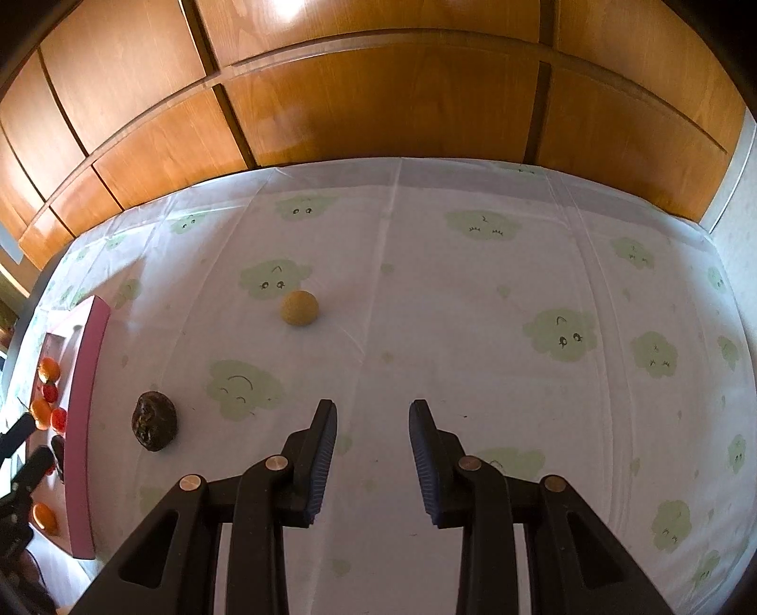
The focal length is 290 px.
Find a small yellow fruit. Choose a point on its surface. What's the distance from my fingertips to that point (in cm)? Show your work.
Where the fingertips would meet: at (375, 411), depth: about 12.9 cm
Small yellow fruit: at (298, 306), depth: about 19.4 cm
Ahead = object depth - fingertip depth = 19.4 - 12.9 = 6.5 cm
Right of the fingertips: about -5.2 cm
Down from the fingertips: about -5.4 cm
Straight-line distance = sqrt(ahead^2 + right^2 + down^2) = sqrt(6.5^2 + (-5.2)^2 + (-5.4)^2) = 9.9 cm
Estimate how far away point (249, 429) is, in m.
0.17
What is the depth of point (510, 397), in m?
0.17
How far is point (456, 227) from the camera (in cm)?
23.7
